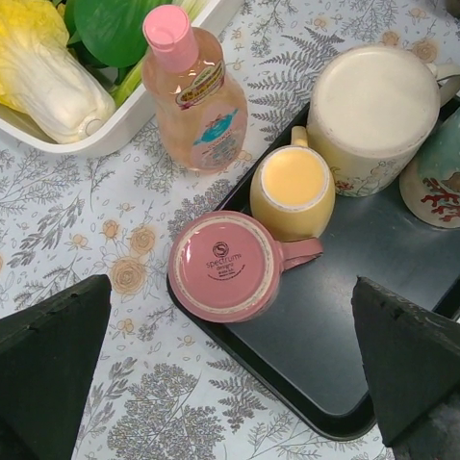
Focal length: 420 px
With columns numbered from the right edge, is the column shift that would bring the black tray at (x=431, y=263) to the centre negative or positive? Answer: positive
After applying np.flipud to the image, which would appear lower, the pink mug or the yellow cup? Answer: the yellow cup
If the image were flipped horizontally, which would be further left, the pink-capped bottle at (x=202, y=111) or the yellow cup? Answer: the yellow cup
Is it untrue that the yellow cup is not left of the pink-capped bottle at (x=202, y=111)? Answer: no
